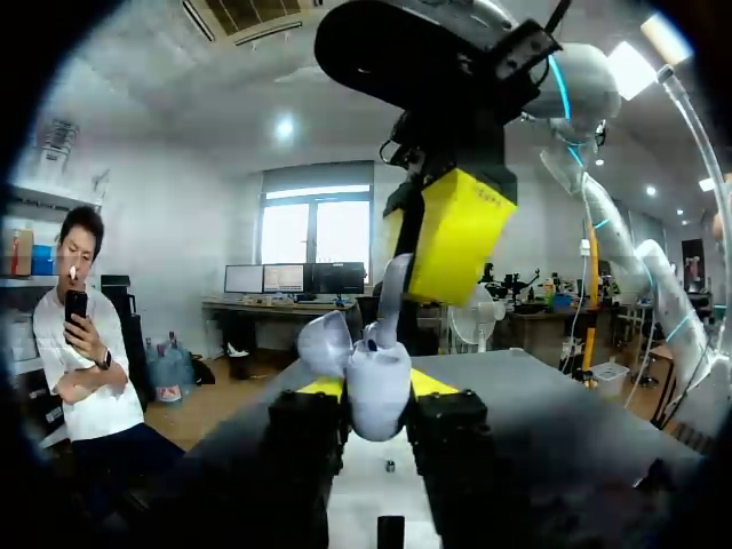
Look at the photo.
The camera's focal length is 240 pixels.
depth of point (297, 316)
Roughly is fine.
113 in
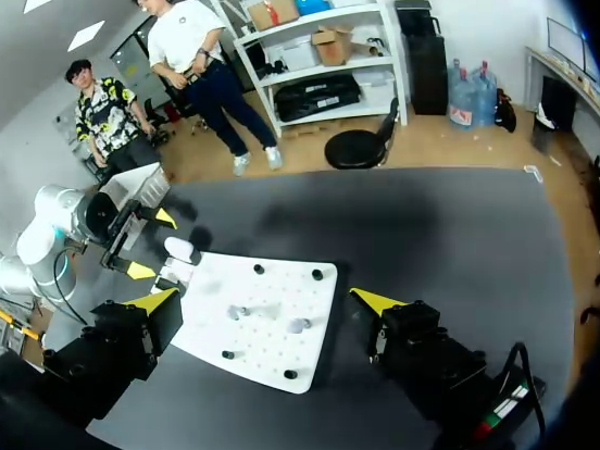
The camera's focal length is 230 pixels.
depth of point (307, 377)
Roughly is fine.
8 in
